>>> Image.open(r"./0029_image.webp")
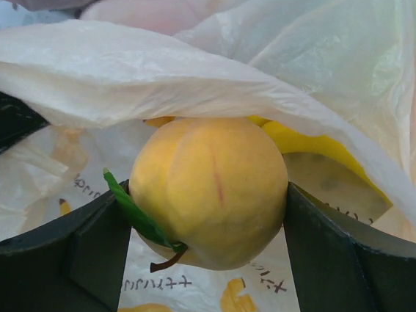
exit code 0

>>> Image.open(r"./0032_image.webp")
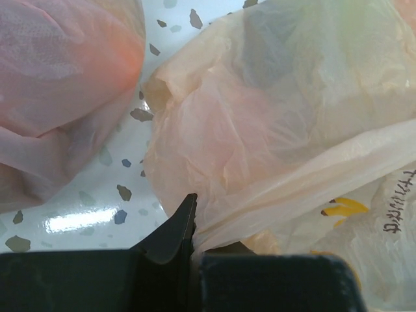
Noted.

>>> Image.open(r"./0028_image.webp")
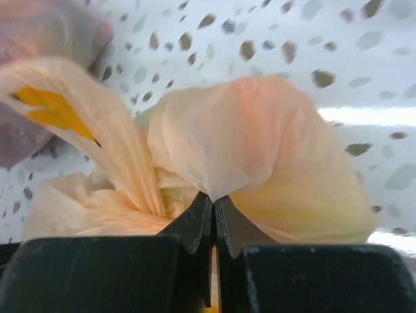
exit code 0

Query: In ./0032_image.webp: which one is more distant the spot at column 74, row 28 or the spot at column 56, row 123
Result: Looks like the spot at column 56, row 123.
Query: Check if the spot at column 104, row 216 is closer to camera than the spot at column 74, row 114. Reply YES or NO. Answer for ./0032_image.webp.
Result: NO.
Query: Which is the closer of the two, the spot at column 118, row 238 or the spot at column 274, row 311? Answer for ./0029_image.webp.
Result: It's the spot at column 118, row 238.
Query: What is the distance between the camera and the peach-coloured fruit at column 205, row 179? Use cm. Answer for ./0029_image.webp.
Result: It's 11.0 cm away.
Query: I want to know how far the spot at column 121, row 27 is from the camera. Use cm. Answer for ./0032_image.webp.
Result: That's 15.9 cm.
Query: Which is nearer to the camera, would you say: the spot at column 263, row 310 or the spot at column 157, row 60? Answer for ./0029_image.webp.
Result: I'd say the spot at column 157, row 60.
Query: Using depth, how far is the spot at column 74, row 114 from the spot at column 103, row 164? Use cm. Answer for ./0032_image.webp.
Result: 10.2 cm or so.
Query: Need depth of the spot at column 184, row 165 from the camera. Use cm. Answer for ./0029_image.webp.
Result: Estimated at 11.2 cm.
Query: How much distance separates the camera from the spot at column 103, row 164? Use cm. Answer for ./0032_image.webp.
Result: Depth: 25.5 cm.
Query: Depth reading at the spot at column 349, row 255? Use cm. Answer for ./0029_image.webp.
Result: Maybe 7.4 cm.
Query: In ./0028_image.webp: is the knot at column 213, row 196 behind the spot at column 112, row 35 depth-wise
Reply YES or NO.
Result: NO.
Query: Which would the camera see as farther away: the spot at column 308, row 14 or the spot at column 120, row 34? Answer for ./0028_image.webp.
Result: The spot at column 120, row 34 is deeper.
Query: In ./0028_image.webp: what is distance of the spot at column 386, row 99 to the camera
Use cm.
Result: Around 21.5 cm.
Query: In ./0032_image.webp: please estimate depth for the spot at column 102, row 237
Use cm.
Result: The depth is 26.0 cm.
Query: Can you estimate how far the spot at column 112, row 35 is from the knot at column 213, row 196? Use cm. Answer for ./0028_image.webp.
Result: ~28.7 cm
